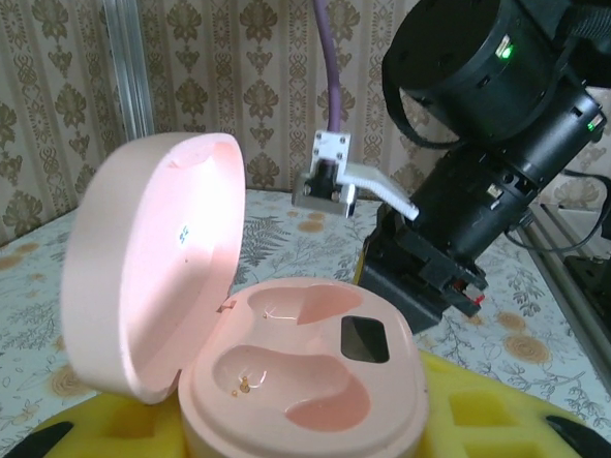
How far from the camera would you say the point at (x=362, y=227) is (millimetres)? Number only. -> 615
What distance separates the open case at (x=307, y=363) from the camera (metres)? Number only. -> 0.067
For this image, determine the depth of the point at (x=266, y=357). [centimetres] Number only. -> 6.8
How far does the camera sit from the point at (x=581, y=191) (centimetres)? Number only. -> 68.5
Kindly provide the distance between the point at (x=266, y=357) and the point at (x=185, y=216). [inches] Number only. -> 1.2
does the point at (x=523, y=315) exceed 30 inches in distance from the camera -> no
